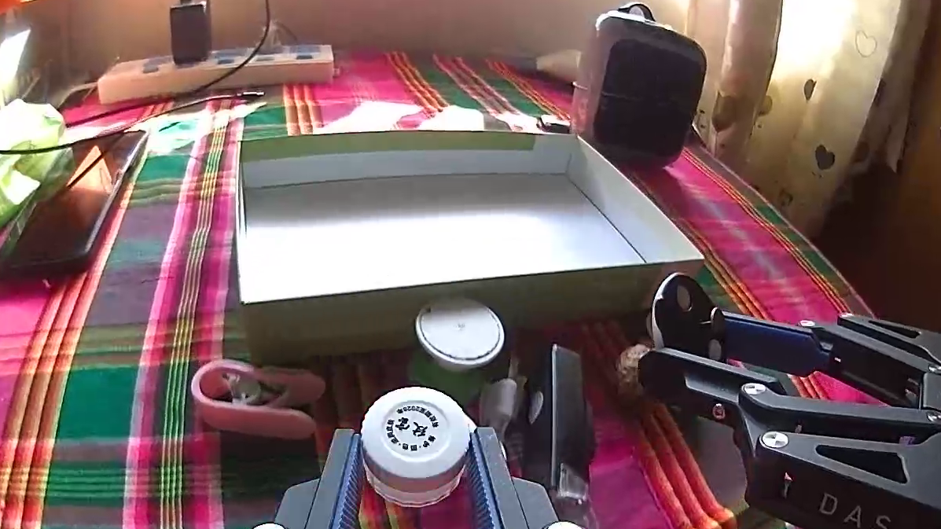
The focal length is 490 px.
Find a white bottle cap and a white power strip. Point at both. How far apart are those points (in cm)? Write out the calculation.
White bottle cap: at (415, 436), depth ≈ 11.6 cm
White power strip: at (297, 64), depth ≈ 42.8 cm
Gap in the image plane ≈ 30.8 cm
Depth gap = 42.8 − 11.6 = 31.2 cm
Straight-line distance = √(gap in the image plane² + depth gap²) = √(30.8² + 31.2²) = 43.8 cm
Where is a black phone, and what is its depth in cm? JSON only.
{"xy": [53, 237], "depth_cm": 22.6}
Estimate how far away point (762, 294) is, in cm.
28.7
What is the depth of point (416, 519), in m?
0.16
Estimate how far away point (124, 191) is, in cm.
27.8
